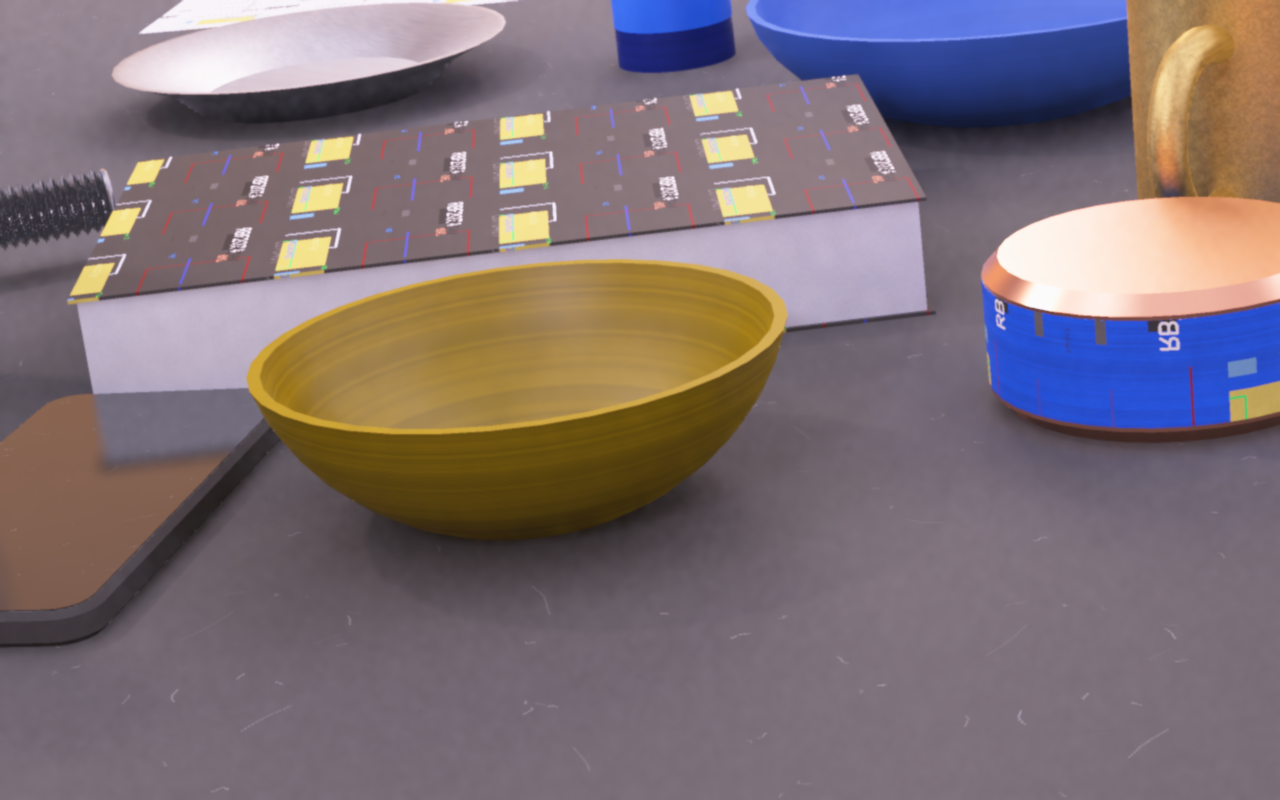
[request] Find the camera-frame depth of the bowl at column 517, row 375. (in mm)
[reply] Roughly 690 millimetres.
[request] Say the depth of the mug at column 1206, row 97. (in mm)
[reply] Close to 734 millimetres.
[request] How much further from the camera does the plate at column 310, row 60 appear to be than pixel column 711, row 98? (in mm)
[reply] It's 265 millimetres farther away.
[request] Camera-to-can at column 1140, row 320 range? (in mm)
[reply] The can at column 1140, row 320 sits about 626 millimetres away.
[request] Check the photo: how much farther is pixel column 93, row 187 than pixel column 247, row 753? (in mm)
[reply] By about 344 millimetres.
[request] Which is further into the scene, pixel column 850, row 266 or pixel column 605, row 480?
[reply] That would be pixel column 850, row 266.
